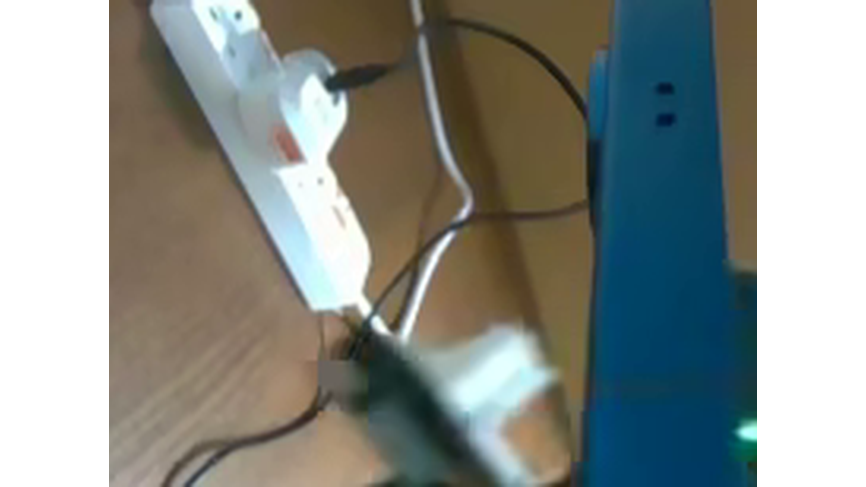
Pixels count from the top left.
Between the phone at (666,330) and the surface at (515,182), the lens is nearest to the phone at (666,330).
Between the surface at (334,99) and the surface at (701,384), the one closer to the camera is the surface at (701,384).
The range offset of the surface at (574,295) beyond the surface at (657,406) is 99 centimetres.
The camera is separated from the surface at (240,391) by 57 centimetres.
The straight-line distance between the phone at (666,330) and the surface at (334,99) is 51 centimetres.
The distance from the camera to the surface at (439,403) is 31 centimetres.
